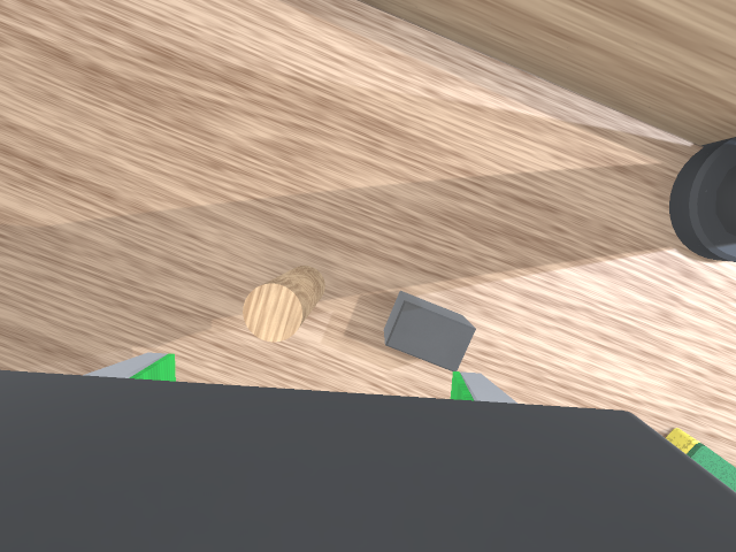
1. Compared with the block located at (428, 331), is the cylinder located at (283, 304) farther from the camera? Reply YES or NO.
NO
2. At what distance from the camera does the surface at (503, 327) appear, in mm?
282 millimeters
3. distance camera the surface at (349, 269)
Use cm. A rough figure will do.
28 centimeters
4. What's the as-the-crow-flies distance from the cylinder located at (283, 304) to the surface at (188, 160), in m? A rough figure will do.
0.16 meters
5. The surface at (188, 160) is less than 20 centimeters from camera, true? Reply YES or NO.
NO
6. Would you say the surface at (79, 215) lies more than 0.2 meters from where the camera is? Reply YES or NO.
YES
